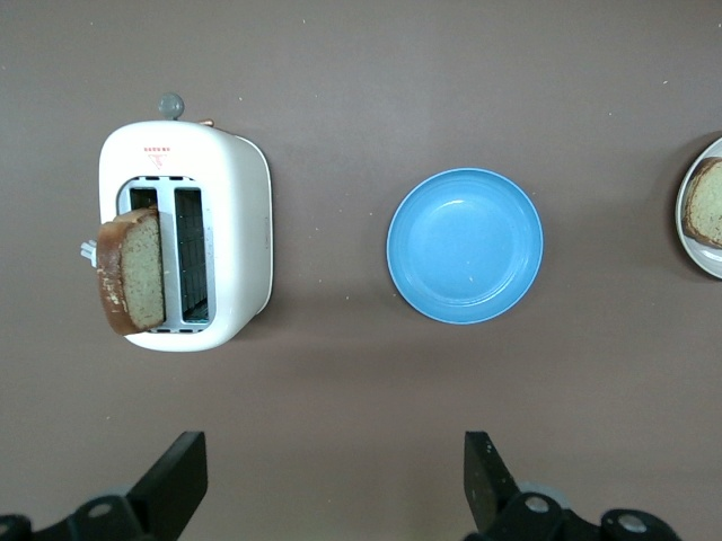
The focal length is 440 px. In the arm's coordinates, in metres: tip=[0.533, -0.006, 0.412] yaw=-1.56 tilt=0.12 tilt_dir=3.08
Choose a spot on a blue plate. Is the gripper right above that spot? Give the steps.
Blue plate: at (465, 245)
Going straight down, the gripper lands at: (359, 256)
Error right in the picture: about 0.138 m
Error up in the picture: about 0.013 m
Picture right, in the arm's axes = (cos(yaw), sin(yaw)) = (cos(-1.56), sin(-1.56)) = (0.011, -1.000)
Picture up, in the arm's axes = (-sin(yaw), cos(yaw)) = (1.000, 0.011)
Move = error right * picture right + error up * picture up = 0.138 * (0.011, -1.000) + 0.013 * (1.000, 0.011) = (0.015, -0.138) m
New position = tip + move = (0.533, -0.006) + (0.015, -0.138) = (0.548, -0.144) m
Length of the move = sqrt(0.015^2 + (-0.138)^2) = 0.139 m
Lined up (within 0.02 m)? 0.139 >= 0.02, so no
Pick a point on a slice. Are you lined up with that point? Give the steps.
Slice: at (129, 241)
Going straight down, the gripper lands at: (359, 256)
Error right in the picture: about -0.185 m
Error up in the picture: about 0.051 m
Picture right, in the arm's axes = (cos(yaw), sin(yaw)) = (cos(-1.56), sin(-1.56)) = (0.011, -1.000)
Picture up, in the arm's axes = (-sin(yaw), cos(yaw)) = (1.000, 0.011)
Move = error right * picture right + error up * picture up = -0.185 * (0.011, -1.000) + 0.051 * (1.000, 0.011) = (0.049, 0.186) m
New position = tip + move = (0.533, -0.006) + (0.049, 0.186) = (0.582, 0.180) m
Length of the move = sqrt(0.049^2 + 0.186^2) = 0.192 m
Lined up (within 0.02 m)? 0.192 >= 0.02, so no
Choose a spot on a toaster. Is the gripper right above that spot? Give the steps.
Toaster: at (204, 175)
Going straight down, the gripper lands at: (359, 256)
Error right in the picture: about -0.136 m
Error up in the picture: about 0.104 m
Picture right, in the arm's axes = (cos(yaw), sin(yaw)) = (cos(-1.56), sin(-1.56)) = (0.011, -1.000)
Picture up, in the arm's axes = (-sin(yaw), cos(yaw)) = (1.000, 0.011)
Move = error right * picture right + error up * picture up = -0.136 * (0.011, -1.000) + 0.104 * (1.000, 0.011) = (0.103, 0.137) m
New position = tip + move = (0.533, -0.006) + (0.103, 0.137) = (0.636, 0.131) m
Length of the move = sqrt(0.103^2 + 0.137^2) = 0.171 m
Lined up (within 0.02 m)? 0.171 >= 0.02, so no
